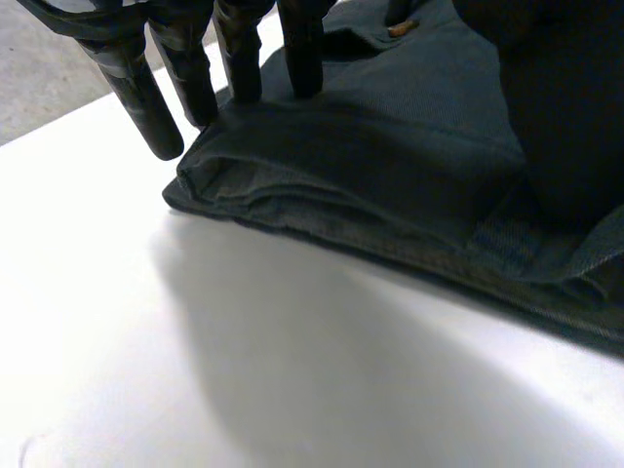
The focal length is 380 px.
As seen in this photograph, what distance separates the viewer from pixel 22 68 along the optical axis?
474 millimetres

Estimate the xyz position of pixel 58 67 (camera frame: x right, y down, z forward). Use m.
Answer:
(-0.331, -0.221, 0.495)

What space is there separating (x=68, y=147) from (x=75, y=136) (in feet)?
0.07

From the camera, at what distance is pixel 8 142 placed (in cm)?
47.7

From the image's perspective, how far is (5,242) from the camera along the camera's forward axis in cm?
32.5

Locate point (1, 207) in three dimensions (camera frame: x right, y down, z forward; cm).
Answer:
(-29.9, -2.9, 36.5)

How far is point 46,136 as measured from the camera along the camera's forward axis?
1.517ft

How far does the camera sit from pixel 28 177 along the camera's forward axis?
1.309 ft

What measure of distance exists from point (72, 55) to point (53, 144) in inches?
5.64

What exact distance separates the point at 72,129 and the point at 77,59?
111 mm

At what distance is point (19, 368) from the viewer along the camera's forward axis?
9.53 inches

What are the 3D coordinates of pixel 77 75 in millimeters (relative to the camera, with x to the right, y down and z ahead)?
(-316, -217, 508)

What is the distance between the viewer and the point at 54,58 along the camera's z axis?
48.9cm

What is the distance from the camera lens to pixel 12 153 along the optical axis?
0.45 metres

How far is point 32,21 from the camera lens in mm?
465
